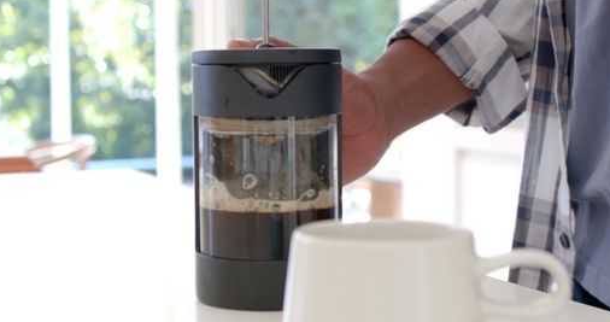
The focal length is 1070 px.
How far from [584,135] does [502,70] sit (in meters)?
0.16

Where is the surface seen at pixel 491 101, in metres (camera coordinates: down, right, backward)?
(-0.07, 0.22, -1.24)

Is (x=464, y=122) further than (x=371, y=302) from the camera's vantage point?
Yes

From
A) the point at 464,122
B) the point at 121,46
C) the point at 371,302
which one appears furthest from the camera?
the point at 121,46

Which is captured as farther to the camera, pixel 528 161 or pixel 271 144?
pixel 528 161

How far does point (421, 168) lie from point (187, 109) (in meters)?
3.69

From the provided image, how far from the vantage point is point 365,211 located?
154 inches

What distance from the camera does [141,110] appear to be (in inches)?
351

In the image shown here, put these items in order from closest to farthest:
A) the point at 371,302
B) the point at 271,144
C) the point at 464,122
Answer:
the point at 371,302
the point at 271,144
the point at 464,122

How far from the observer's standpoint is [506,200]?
3141 millimetres

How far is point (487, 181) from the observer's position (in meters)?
3.24

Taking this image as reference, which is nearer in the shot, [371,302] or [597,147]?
[371,302]

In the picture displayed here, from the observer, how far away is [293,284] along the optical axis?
50cm

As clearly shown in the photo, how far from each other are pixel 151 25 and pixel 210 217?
25.7 feet

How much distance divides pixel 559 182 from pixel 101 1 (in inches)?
291

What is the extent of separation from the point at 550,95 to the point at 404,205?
8.50 ft

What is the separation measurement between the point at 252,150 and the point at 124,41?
7876 mm

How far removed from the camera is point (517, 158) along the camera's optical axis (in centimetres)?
305

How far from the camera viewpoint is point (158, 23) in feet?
16.0

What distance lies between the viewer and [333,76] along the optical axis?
73 cm

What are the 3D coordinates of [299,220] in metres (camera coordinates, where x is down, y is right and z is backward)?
(0.04, 0.00, -0.73)

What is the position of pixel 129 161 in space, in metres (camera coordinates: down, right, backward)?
(0.00, -1.49, -9.07)

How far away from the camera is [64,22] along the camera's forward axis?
655 centimetres
